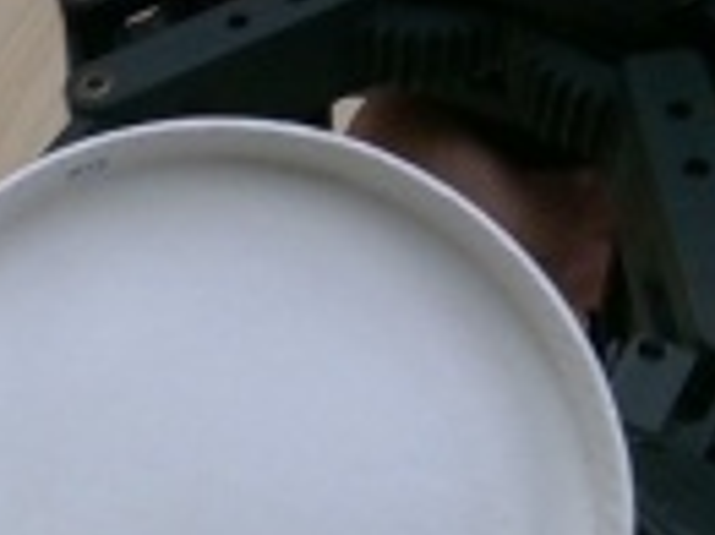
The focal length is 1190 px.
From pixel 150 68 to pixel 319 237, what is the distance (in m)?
0.101

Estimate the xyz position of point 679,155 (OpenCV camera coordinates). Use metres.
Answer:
(0.040, -0.014, 0.170)

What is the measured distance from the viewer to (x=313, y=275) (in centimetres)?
8.5

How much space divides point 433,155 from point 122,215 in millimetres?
121

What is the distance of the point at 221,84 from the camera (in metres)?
0.181

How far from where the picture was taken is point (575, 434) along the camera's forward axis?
85mm

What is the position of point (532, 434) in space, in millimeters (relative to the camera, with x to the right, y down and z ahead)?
(12, 12, 85)

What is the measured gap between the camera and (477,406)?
0.085 metres

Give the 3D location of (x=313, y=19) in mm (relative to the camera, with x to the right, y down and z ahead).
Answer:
(-7, -36, 183)

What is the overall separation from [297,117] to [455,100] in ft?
0.084

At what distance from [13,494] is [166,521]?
0.011m

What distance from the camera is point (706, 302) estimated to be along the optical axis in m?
0.155

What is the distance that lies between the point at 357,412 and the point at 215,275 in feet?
0.045

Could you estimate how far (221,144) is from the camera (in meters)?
0.084

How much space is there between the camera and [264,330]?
0.083 meters

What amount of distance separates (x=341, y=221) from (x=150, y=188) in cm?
1.4

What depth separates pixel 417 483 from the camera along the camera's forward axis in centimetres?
8.3

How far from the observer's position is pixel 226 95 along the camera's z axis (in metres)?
0.182
